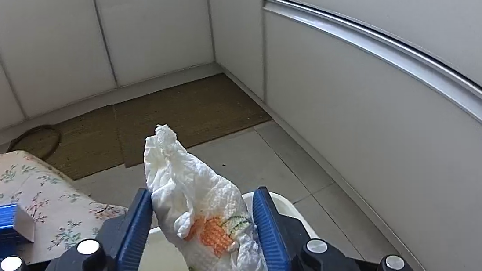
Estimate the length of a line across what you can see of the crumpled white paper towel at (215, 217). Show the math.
Real span ≈ 3.4 cm
Endpoints: (173, 244), (243, 200)
Span in the image = √((243 − 173)² + (244 − 200)²) = 83 px
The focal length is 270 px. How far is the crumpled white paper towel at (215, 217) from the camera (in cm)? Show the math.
Depth = focal length × real span ÷ span in the image = 270 × 3.4 ÷ 83 = 11.1 cm
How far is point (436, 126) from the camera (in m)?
0.271
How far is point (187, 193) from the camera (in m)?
0.107
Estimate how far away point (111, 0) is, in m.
0.806
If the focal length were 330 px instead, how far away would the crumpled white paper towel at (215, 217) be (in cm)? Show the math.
Depth = focal length × real span ÷ span in the image = 330 × 3.4 ÷ 83 = 13.5 cm
